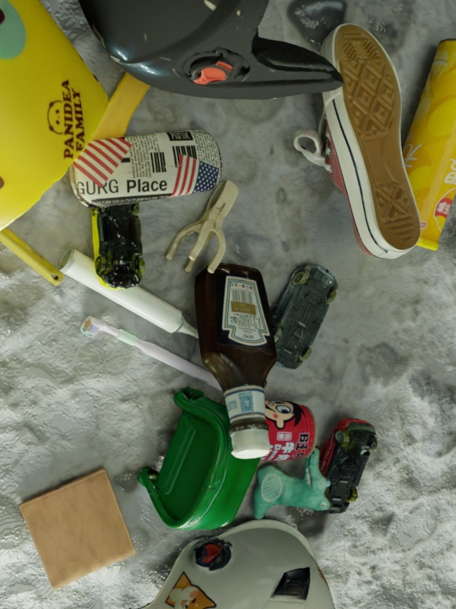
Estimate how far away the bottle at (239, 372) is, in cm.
77.3
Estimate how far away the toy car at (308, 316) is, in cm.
85.3
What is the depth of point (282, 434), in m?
0.827
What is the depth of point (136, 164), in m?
0.719
